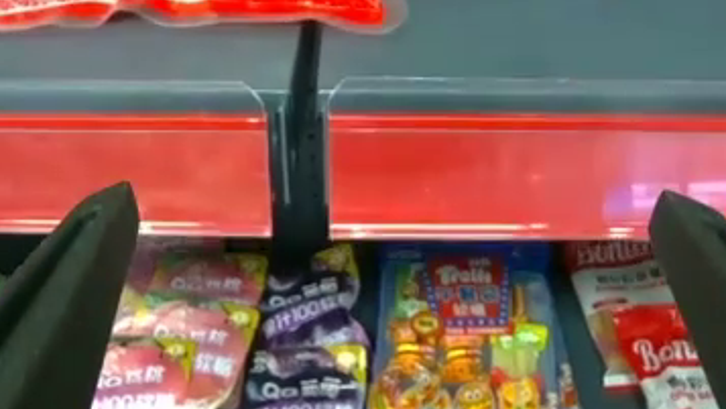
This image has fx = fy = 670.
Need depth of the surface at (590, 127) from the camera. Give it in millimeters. 190 mm.
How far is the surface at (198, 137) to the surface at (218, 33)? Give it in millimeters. 41 mm.
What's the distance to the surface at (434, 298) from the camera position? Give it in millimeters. 498 mm.
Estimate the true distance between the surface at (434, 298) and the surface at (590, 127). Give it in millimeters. 321 mm.
